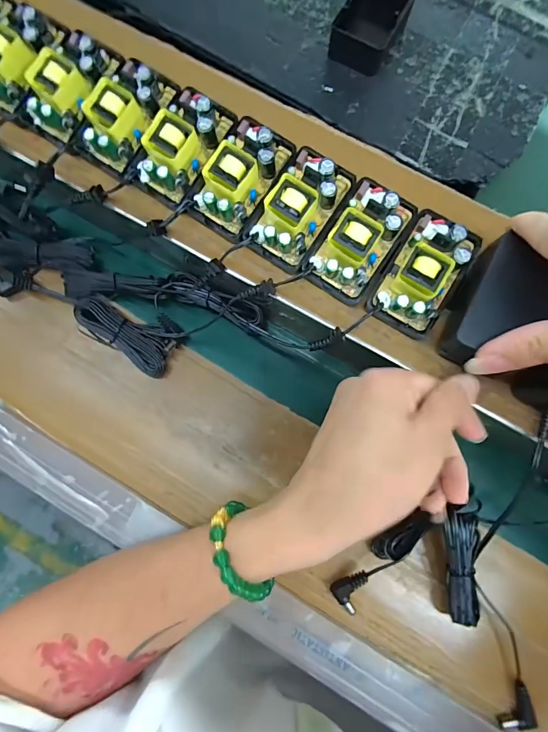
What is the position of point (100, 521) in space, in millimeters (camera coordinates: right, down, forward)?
(-116, 104, 250)

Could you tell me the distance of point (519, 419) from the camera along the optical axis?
229 mm

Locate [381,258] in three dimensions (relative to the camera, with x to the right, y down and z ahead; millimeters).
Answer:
(68, -67, 234)

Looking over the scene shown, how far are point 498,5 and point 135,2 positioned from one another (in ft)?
0.973

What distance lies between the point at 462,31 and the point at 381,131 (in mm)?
119

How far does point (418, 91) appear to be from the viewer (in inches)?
11.33

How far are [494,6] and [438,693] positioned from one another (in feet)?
1.697

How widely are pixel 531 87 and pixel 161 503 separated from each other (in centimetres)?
41.9

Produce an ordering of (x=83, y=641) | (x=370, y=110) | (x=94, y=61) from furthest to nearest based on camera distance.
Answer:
(x=370, y=110)
(x=94, y=61)
(x=83, y=641)

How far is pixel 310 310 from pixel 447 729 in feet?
0.916

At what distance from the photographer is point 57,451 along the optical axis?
25.6cm

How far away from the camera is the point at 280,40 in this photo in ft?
0.966

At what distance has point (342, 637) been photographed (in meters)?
0.241

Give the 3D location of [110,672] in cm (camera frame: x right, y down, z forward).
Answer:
(-8.5, 16.0, 19.5)

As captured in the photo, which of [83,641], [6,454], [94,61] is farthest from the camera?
[6,454]

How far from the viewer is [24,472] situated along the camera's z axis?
0.254 metres

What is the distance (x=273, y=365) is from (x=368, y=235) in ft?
0.389

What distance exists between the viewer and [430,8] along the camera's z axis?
30.6 cm

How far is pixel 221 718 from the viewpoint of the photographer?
0.658ft

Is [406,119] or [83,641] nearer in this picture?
[83,641]

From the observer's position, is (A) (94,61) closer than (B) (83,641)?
No

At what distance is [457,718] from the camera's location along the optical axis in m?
0.238
